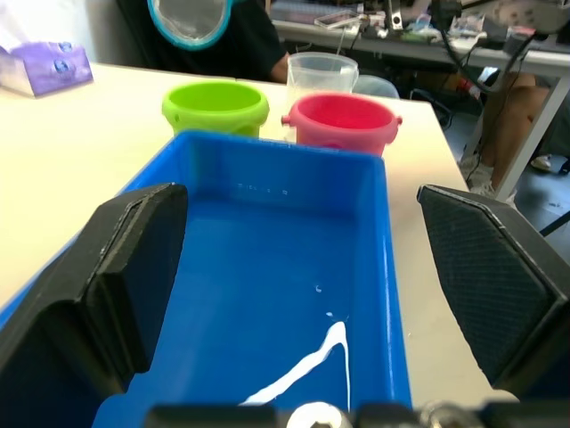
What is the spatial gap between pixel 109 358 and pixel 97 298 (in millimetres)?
13

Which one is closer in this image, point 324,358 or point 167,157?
point 324,358

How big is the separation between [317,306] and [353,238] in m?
0.086

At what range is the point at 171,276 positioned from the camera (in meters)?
0.082

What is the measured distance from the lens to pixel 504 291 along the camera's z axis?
65 millimetres

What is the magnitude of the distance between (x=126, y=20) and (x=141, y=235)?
1014 mm

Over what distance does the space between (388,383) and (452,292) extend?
94 mm

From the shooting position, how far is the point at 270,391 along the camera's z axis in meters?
0.207

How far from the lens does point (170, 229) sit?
0.080 meters

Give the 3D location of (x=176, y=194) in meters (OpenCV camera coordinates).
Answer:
(-0.027, -0.005, 0.086)

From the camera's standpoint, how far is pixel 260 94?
15.31 inches

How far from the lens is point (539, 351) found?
0.060m

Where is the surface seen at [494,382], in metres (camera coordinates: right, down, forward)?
(0.041, 0.033, 0.067)

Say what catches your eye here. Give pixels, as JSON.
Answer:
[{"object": "clear cup", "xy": [321, 72]}]

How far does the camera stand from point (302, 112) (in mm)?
390

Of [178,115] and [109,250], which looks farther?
[178,115]

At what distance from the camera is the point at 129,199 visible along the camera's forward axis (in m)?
0.074

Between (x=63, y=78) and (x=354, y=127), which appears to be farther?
(x=63, y=78)
